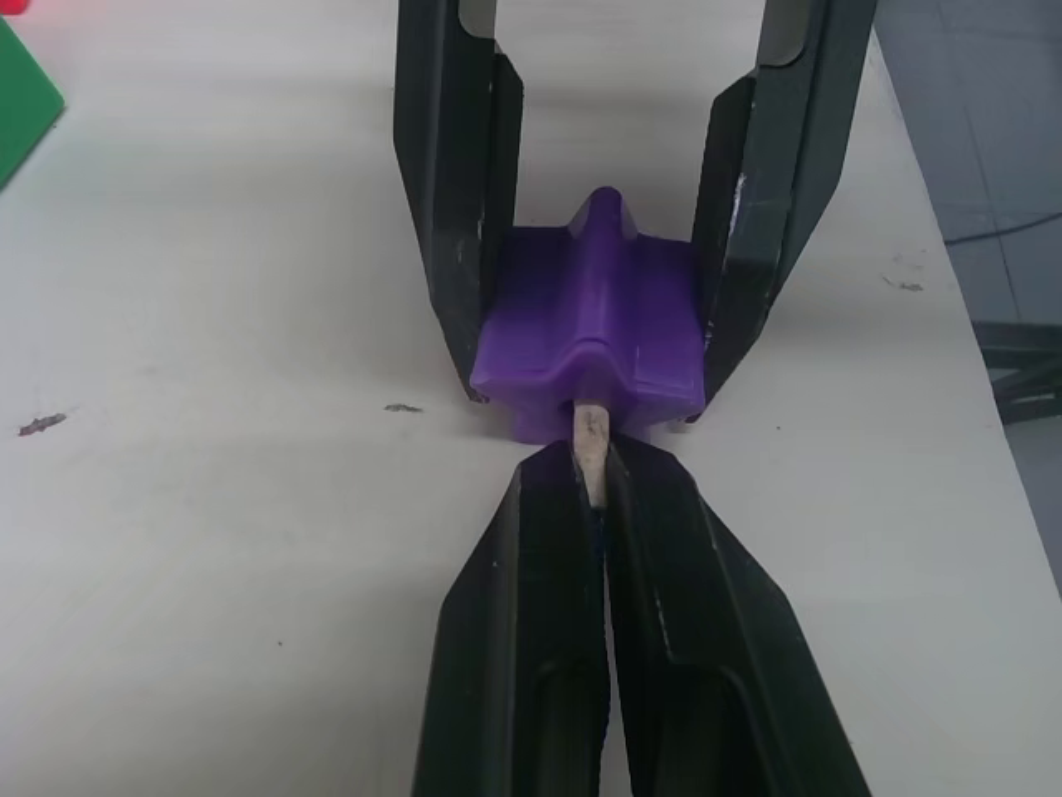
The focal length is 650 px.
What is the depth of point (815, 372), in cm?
11.5
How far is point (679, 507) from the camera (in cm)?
7.4
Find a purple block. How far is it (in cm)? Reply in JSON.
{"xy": [594, 326], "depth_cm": 8.6}
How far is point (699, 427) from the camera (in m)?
0.11
